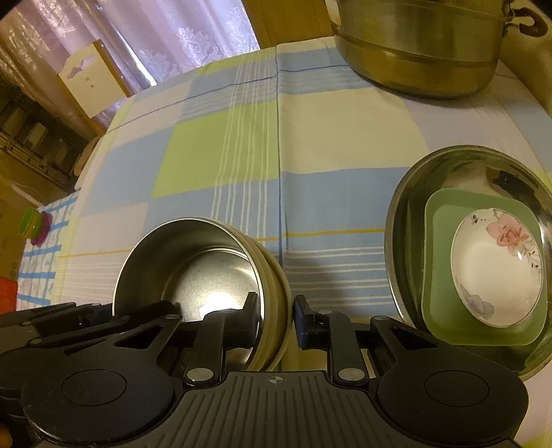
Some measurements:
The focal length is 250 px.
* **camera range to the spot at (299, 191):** 0.260 meters
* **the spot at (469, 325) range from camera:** 0.159 meters
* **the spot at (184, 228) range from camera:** 0.153 meters
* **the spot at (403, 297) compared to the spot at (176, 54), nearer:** the spot at (403, 297)
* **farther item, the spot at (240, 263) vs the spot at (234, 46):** the spot at (234, 46)
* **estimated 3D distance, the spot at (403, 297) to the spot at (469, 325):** 0.075 meters
